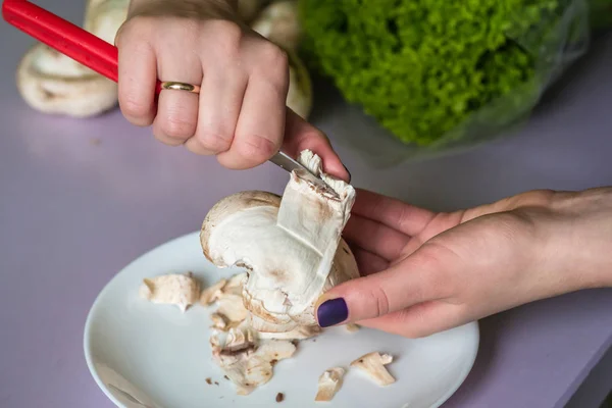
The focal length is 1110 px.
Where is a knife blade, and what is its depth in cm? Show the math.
Position in the image: (297, 168)
Opposite edges: (273, 155), (330, 189)
Apparent size = sqrt((330 - 273)^2 + (189 - 155)^2) = 66 px
Real size ≈ 3.4 cm
Depth = focal length * real size / apparent size = 1110 * 3.4 / 66 = 57.2 cm
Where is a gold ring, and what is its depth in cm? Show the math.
Position in the image: (181, 87)
Opposite edges: (161, 84), (199, 89)
Apparent size = sqrt((199 - 161)^2 + (89 - 84)^2) = 38 px
Real size ≈ 1.8 cm
Depth = focal length * real size / apparent size = 1110 * 1.8 / 38 = 52.6 cm
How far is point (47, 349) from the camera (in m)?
0.611
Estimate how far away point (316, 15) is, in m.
0.749
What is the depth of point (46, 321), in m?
0.627
